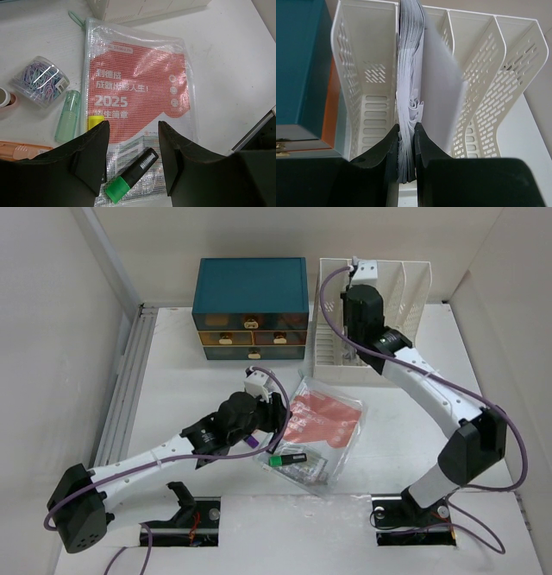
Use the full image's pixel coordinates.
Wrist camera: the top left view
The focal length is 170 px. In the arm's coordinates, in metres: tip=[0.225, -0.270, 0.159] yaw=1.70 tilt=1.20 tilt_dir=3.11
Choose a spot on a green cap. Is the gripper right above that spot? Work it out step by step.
Green cap: pixel (117, 190)
Going straight down, the gripper lands at: (103, 138)
Error right in the picture ≈ 0.023 m
Error up in the picture ≈ -0.079 m
Picture right, in the arm's axes = (cos(yaw), sin(yaw)) = (cos(1.70), sin(1.70)) = (-0.129, 0.992)
Picture up, in the arm's axes = (-sin(yaw), cos(yaw)) = (-0.992, -0.129)
Move = error right × picture right + error up × picture up = 0.023 × (-0.129, 0.992) + (-0.079) × (-0.992, -0.129) = (0.075, 0.033) m
Goal = tip + move = (0.225, -0.270) + (0.075, 0.033) = (0.300, -0.237) m
Length of the move = √(0.075² + 0.033²) = 0.082 m
Lined up (within 0.02 m)? 0.082 ≥ 0.02, so no
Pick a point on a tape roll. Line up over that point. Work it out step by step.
Tape roll: pixel (5, 98)
Going straight down, the gripper lands at: (103, 138)
Error right in the picture ≈ -0.133 m
Error up in the picture ≈ 0.043 m
Picture right, in the arm's axes = (cos(yaw), sin(yaw)) = (cos(1.70), sin(1.70)) = (-0.129, 0.992)
Picture up, in the arm's axes = (-sin(yaw), cos(yaw)) = (-0.992, -0.129)
Move = error right × picture right + error up × picture up = -0.133 × (-0.129, 0.992) + 0.043 × (-0.992, -0.129) = (-0.025, -0.137) m
Goal = tip + move = (0.225, -0.270) + (-0.025, -0.137) = (0.200, -0.407) m
Length of the move = √((-0.025)² + (-0.137)²) = 0.139 m
Lined up before the move (within 0.02 m)? 0.139 ≥ 0.02, so no
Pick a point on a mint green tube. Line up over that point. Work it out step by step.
Mint green tube: pixel (69, 115)
Going straight down, the gripper lands at: (103, 138)
Error right in the picture ≈ -0.056 m
Error up in the picture ≈ 0.033 m
Picture right, in the arm's axes = (cos(yaw), sin(yaw)) = (cos(1.70), sin(1.70)) = (-0.129, 0.992)
Picture up, in the arm's axes = (-sin(yaw), cos(yaw)) = (-0.992, -0.129)
Move = error right × picture right + error up × picture up = -0.056 × (-0.129, 0.992) + 0.033 × (-0.992, -0.129) = (-0.026, -0.060) m
Goal = tip + move = (0.225, -0.270) + (-0.026, -0.060) = (0.199, -0.330) m
Length of the move = √((-0.026)² + (-0.060)²) = 0.065 m
Lined up before the move (within 0.02 m)? 0.065 ≥ 0.02, so no
